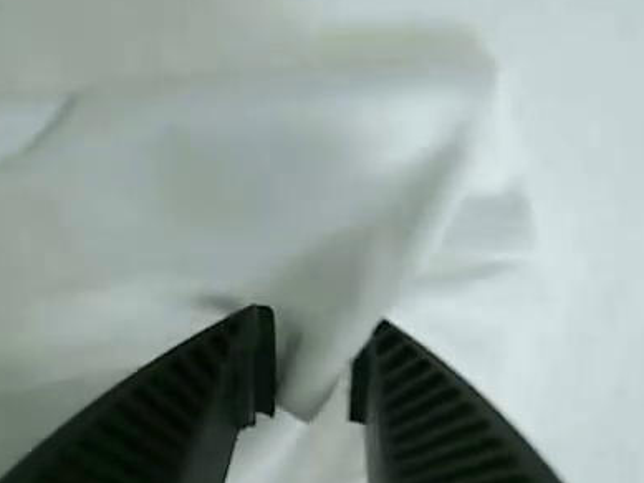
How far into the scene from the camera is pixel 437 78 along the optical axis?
0.402 ft

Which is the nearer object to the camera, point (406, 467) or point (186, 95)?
point (406, 467)

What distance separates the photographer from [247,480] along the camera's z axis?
0.481ft

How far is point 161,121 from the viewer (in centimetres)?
12.1

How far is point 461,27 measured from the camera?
12.1 centimetres

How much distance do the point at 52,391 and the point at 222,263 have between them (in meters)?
0.042

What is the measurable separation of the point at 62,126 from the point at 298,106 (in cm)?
3.9

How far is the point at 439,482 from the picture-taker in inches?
3.67

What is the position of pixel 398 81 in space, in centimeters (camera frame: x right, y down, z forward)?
(1.2, -2.6, 12.1)

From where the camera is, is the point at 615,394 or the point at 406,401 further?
the point at 615,394

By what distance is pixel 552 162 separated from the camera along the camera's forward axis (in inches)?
5.10

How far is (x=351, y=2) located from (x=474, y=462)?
0.234 feet

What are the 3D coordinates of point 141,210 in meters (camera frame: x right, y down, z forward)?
(-0.031, -0.005, 0.127)

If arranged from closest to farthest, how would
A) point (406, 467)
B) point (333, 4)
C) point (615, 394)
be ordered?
point (406, 467) < point (333, 4) < point (615, 394)

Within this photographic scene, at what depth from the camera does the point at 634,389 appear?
14.7 cm

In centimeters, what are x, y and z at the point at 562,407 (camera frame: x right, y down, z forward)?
(4.6, 3.2, 14.9)

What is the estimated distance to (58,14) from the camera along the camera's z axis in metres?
0.121

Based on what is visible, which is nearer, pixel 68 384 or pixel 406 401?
pixel 406 401

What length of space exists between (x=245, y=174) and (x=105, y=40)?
3.2 cm

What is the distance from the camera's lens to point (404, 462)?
0.097 meters

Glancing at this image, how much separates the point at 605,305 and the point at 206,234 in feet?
0.240

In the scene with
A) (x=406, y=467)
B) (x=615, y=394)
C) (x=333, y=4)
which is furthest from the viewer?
(x=615, y=394)
